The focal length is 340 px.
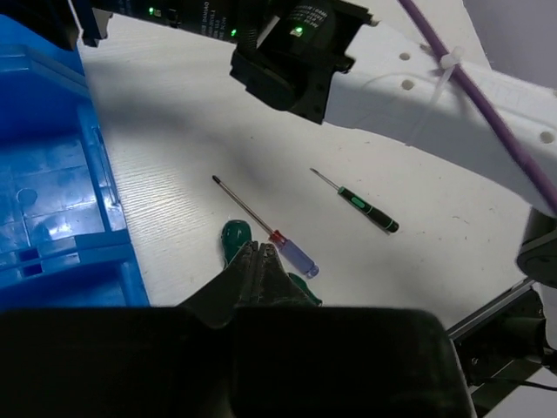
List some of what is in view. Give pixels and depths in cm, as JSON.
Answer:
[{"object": "green-handled screwdriver", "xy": [233, 237], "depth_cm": 37.4}, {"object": "worktop", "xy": [174, 130], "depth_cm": 40.1}, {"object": "blue-handled screwdriver", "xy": [297, 255], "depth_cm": 41.5}]

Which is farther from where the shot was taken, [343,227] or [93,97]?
[343,227]

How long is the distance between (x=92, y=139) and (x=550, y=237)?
1.249 ft

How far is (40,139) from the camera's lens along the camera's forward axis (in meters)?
0.35

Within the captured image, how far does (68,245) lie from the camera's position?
9.66 inches

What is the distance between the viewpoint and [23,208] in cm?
33.3

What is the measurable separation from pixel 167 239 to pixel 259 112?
7.91 inches

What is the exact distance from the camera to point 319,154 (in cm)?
46.7

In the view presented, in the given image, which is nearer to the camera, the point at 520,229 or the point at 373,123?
the point at 373,123

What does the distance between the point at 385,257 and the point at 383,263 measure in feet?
0.03

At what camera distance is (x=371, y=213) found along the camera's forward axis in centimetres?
46.7

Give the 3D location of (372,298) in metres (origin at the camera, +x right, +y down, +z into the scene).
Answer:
(0.134, 0.115, 0.455)

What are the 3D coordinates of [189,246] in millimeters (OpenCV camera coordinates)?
(-92, 39, 382)

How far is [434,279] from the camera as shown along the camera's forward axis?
50.0cm

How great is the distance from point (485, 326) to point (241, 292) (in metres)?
0.56

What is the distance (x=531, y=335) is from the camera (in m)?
0.47

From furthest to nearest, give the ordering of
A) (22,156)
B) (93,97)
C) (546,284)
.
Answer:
(93,97)
(22,156)
(546,284)

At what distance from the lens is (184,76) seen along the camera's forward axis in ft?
1.37
